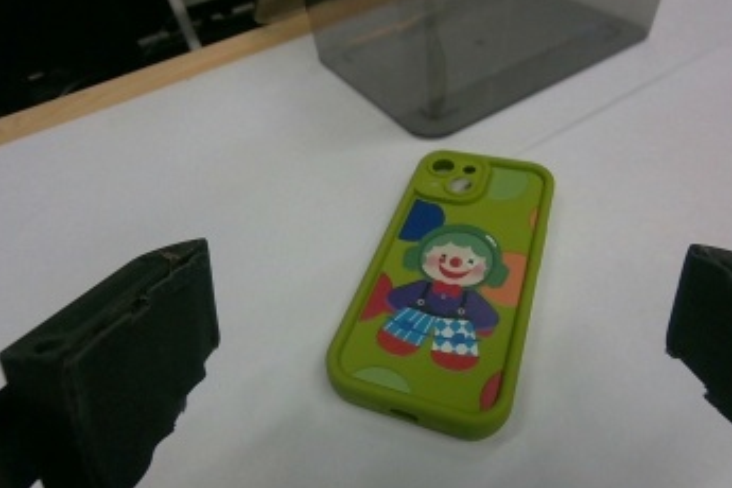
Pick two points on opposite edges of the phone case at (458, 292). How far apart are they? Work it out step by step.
Actual span ≈ 7.3 cm
Opposite edges: (366, 273), (528, 307)
Span in pixels = √((528 - 366)² + (307 - 273)²) = 166 px
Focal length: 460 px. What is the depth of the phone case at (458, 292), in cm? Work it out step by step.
Depth = focal length × actual span / span in pixels = 460 × 7.3 / 166 = 20.2 cm
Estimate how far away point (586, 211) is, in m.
0.243
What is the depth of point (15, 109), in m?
1.362
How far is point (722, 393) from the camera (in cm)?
7.6
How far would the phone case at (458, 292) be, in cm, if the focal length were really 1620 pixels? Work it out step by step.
Depth = focal length × actual span / span in pixels = 1620 × 7.3 / 166 = 71.2 cm
